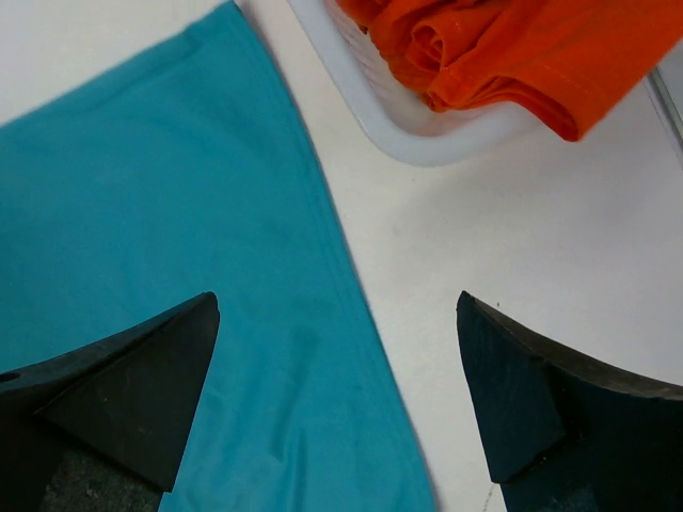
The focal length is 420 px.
checking depth order, the white plastic lattice basket @ column 363, row 96 or the point at column 343, row 217 nearer the camera?

The white plastic lattice basket @ column 363, row 96

How far is the point at column 475, row 74 from where the picture was taken?

About 21.8cm

please estimate depth for the crumpled orange t-shirt @ column 502, row 48

About 21.9cm

I want to know how far the crumpled orange t-shirt @ column 502, row 48 is from the white plastic lattice basket @ column 363, row 96.

About 8.5cm

Can you tell if the point at column 410, row 222 is more than 20cm away from the camera?

Yes

Checking: how far is the point at column 572, row 208 from my camera right now?

About 29.8cm

Camera distance of the point at column 437, row 293?

About 31.6cm

